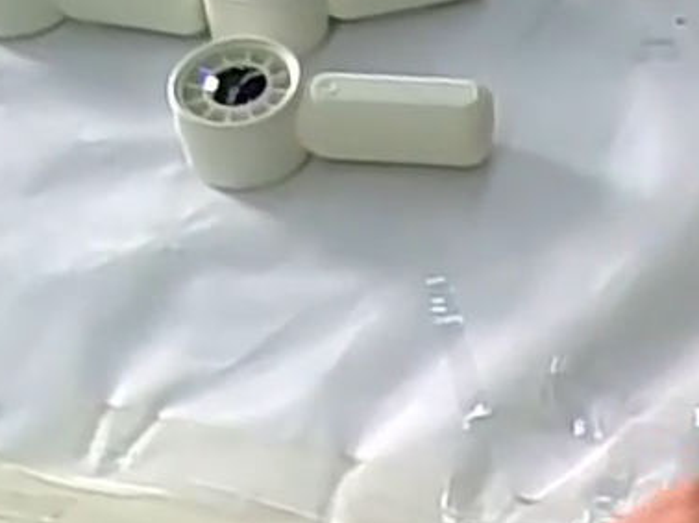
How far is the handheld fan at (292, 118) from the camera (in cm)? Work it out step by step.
Edge pixels: (171, 112), (495, 112)
Real size ≈ 11.3 cm
Size in pixels = 495 - 171 = 324 px
Focal length ≈ 1360 px
Depth = focal length × real size / size in pixels = 1360 × 11.3 / 324 = 47.4 cm
